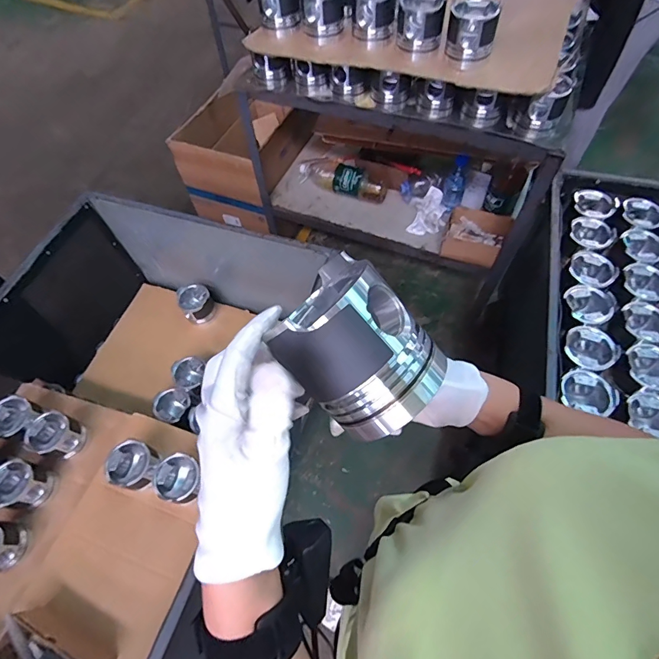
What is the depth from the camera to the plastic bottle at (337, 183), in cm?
145.3
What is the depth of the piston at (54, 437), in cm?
97.8
